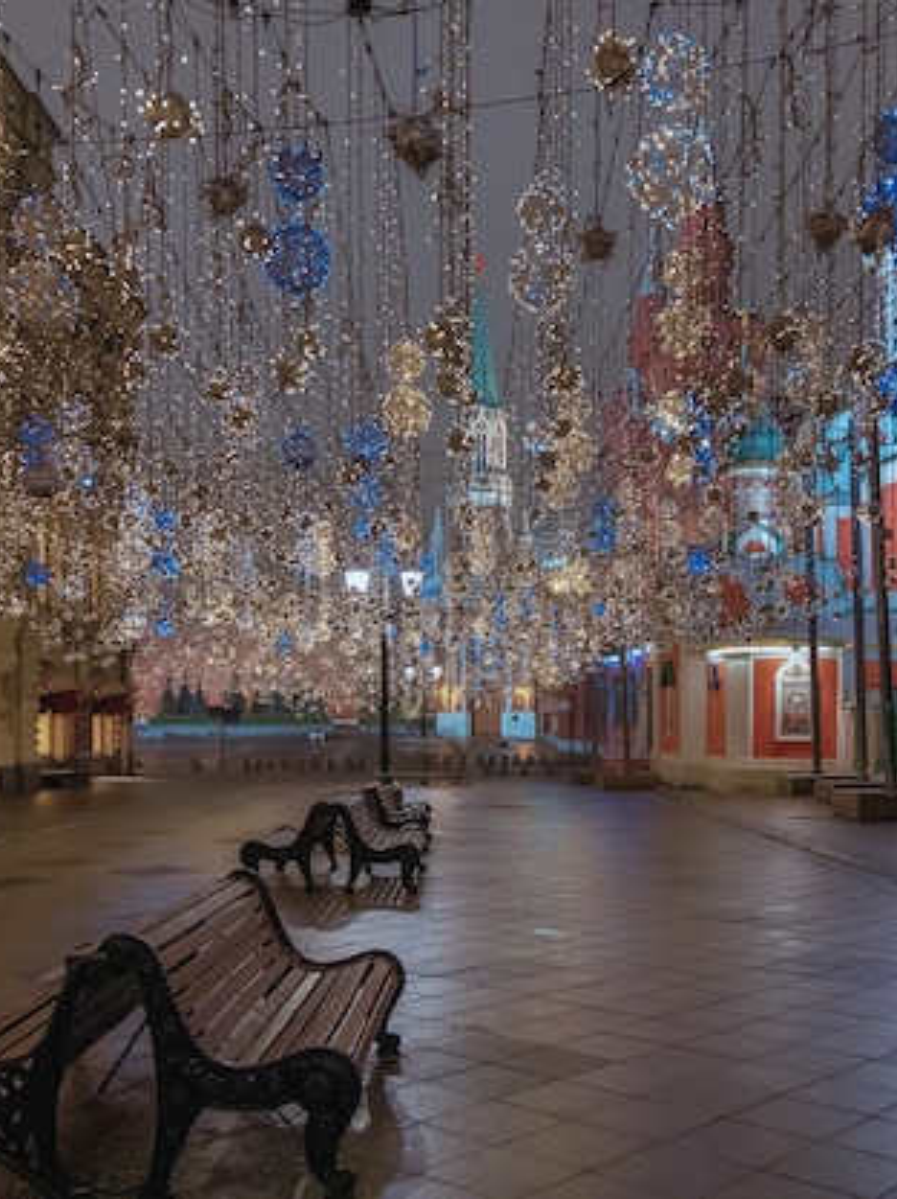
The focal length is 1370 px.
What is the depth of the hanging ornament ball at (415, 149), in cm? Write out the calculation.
Opposite edges: (420, 113), (420, 178)
Physical span ~ 35.0 cm
Span in pixels = 178 - 113 = 65 px
Depth = focal length * physical span / span in pixels = 1370 * 35.0 / 65 = 737.7 cm
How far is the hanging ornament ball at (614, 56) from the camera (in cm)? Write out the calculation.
Opposite edges: (611, 28), (611, 93)
Physical span ~ 33.4 cm
Span in pixels = 93 - 28 = 65 px
Depth = focal length * physical span / span in pixels = 1370 * 33.4 / 65 = 704.0 cm
